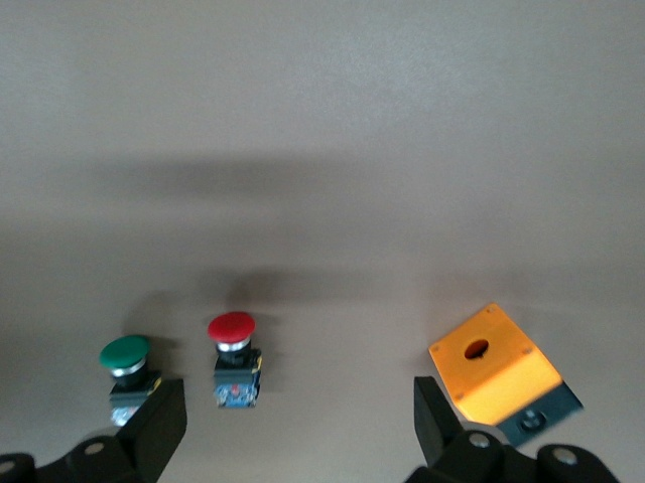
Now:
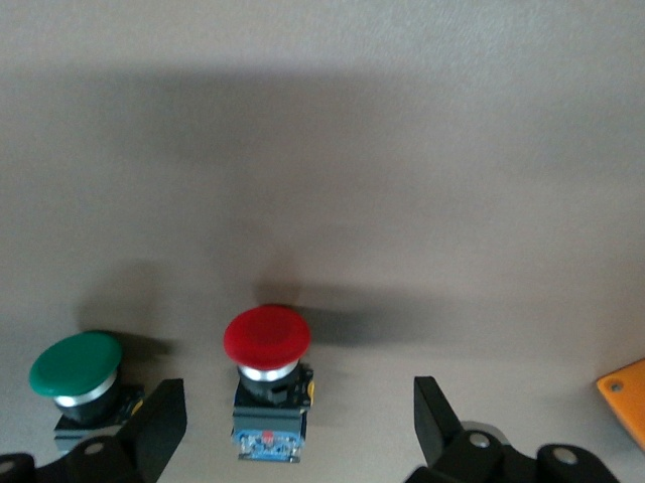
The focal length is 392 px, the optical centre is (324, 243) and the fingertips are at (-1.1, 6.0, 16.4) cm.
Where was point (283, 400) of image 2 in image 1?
[241, 362]
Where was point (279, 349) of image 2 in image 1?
[239, 331]
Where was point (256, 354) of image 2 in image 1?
[226, 335]
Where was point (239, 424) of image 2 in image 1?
[218, 382]
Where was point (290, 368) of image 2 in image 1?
[245, 342]
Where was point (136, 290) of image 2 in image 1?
[157, 308]
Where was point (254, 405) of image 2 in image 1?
[225, 368]
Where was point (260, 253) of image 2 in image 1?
[228, 282]
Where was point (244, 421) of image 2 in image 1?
[220, 379]
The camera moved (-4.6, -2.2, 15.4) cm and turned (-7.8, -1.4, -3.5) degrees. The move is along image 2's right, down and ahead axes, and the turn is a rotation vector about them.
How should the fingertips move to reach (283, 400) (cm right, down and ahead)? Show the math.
In image 1: (241, 362)
Lens distortion: small
Without the rotation = (241, 362) rotated by (7.8, 1.4, 3.5) degrees = (248, 301)
Parallax in y = 301 - 400 = -99 px
Pixels from centre = 301 - 243 = 58 px
Depth = (focal length * move down - pixels from centre * move ahead) / parallax = (392 * (-2.2) - 58 * 15.4) / (-99) = (-862.4 - 893.2) / (-99) = -1755.6 / (-99) = 17.7 cm
Right of the camera = (x - centre x) * depth / focal length = (283 - 324) * 17.7 / 392 = -1.9 cm
Down from the camera = (y - centre y) * depth / focal length = (400 - 243) * 17.7 / 392 = 7.1 cm
From the fingertips = (right, down, depth) - fingertips = (-1.9, 7.1, 17.7) - (-1.1, 6.0, 16.4) = (-0.8, 1.1, 1.3) cm
Between the fingers? maybe
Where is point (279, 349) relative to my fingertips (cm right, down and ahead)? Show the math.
In image 1: (239, 331)
Lens distortion: small
Without the rotation = (239, 331) rotated by (7.8, 1.4, 3.5) degrees = (247, 271)
Parallax in y = 271 - 349 = -78 px
Pixels from centre = 271 - 243 = 28 px
Depth = (focal length * move down - pixels from centre * move ahead) / parallax = (392 * (-2.2) - 28 * 15.4) / (-78) = (-862.4 - 431.2) / (-78) = -1293.6 / (-78) = 16.6 cm
Right of the camera = (x - centre x) * depth / focal length = (279 - 324) * 16.6 / 392 = -1.9 cm
Down from the camera = (y - centre y) * depth / focal length = (349 - 243) * 16.6 / 392 = 4.5 cm
From the fingertips = (right, down, depth) - fingertips = (-1.9, 4.5, 16.6) - (-1.1, 6.0, 16.4) = (-0.8, -1.5, 0.2) cm
Between the fingers? maybe
